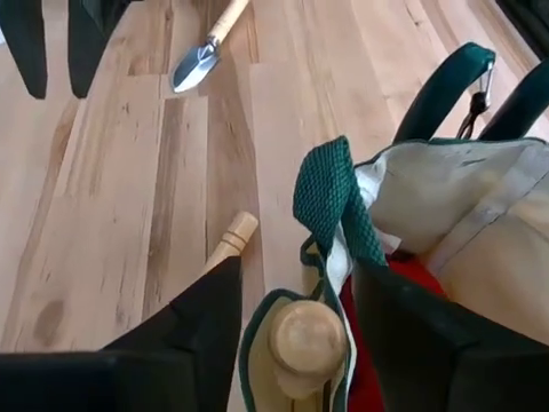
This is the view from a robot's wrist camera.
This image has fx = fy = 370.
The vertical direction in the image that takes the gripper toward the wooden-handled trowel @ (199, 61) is up.
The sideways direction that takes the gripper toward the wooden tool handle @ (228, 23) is left.
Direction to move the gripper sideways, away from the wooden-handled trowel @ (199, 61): right.
